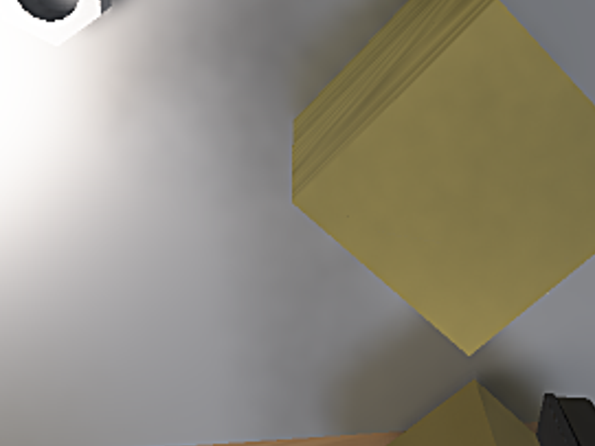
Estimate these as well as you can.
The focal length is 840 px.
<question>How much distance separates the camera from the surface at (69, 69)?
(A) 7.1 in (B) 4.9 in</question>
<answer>A</answer>
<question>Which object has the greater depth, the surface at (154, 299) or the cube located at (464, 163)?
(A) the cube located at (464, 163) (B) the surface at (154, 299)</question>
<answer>B</answer>
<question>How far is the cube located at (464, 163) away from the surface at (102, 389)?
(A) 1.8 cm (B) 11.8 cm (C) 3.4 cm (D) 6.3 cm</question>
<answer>B</answer>
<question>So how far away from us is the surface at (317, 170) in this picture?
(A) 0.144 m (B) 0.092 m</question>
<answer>A</answer>
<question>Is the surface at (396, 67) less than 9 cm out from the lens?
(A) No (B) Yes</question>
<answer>A</answer>
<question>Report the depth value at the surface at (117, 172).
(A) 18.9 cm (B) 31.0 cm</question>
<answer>A</answer>
